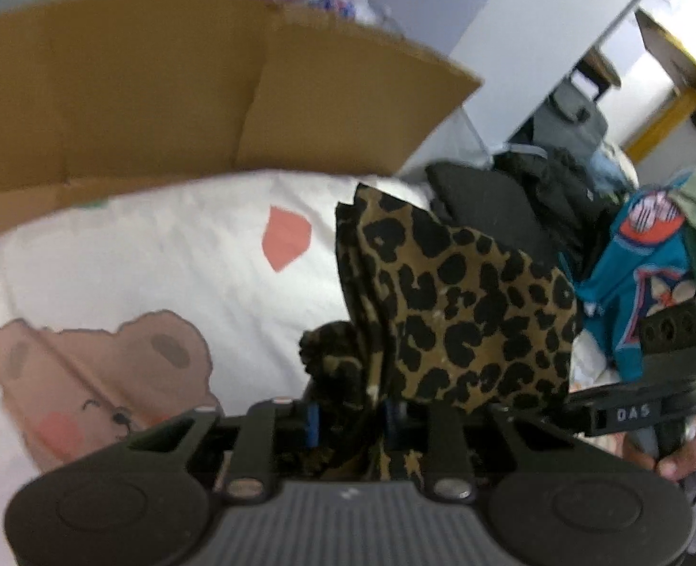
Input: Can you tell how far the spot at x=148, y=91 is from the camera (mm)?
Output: I'd estimate 246 millimeters.
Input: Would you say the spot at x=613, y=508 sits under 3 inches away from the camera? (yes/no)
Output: yes
